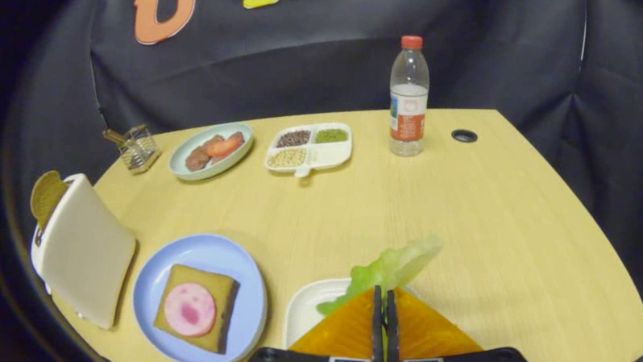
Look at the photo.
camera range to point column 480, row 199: 32.5 cm
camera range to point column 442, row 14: 51.7 cm
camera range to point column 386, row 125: 56.2 cm
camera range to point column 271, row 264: 31.0 cm
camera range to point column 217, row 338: 20.7 cm
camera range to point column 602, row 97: 35.5 cm
